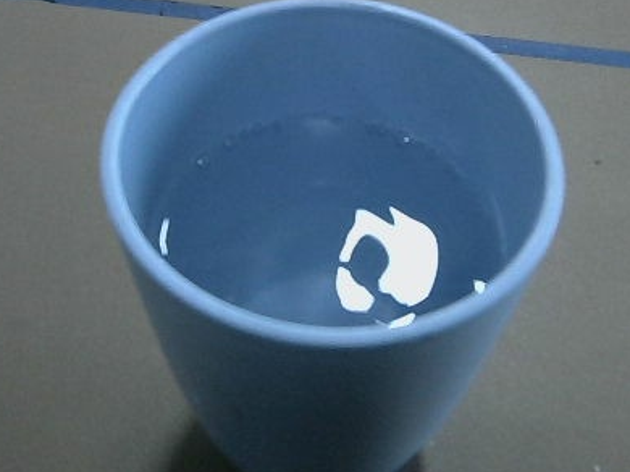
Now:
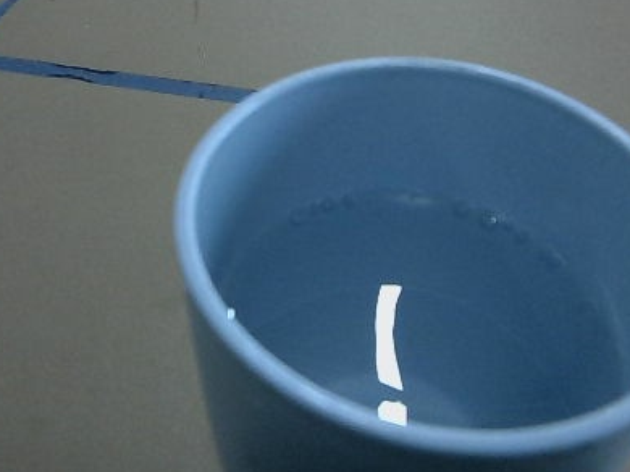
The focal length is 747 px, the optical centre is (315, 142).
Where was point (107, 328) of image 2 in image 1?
[78, 239]
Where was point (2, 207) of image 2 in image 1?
out of view
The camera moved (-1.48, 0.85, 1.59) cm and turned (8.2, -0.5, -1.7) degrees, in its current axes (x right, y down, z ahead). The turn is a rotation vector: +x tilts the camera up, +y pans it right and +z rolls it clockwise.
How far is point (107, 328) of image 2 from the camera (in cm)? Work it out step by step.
Match in image 1: (78, 239)
Lens distortion: small
With the camera's turn undone = (78, 239) rotated by (-8.2, 0.5, 1.7) degrees = (74, 343)
Shift in x = 74 - 107 = -33 px
Pixels from centre = 74 - 315 = -241 px
Depth = (focal length · move right - pixels from centre · move ahead) / shift = (747 · (-1.48) - (-241) · 1.59) / (-33) = (-1105.56 - (-383.19)) / (-33) = -722.37 / (-33) = 21.9 cm
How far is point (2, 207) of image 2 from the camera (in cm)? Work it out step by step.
Match in image 1: out of view, so can't triangulate
Depth ≈ 25.5 cm
